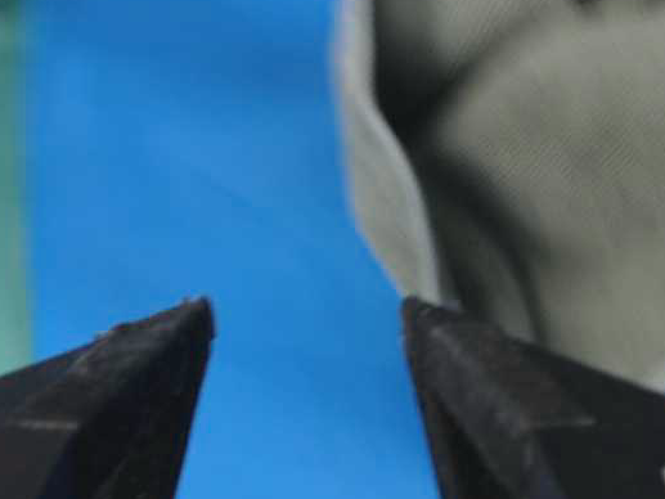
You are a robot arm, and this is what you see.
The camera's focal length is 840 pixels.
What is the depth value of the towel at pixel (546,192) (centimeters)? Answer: about 26.2 centimeters
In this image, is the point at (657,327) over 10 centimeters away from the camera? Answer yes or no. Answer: yes
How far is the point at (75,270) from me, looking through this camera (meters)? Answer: about 0.318 meters
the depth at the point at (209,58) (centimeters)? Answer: about 31.1 centimeters
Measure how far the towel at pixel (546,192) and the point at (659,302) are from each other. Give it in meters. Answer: about 0.047 meters
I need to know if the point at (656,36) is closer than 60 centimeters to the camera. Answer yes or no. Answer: yes
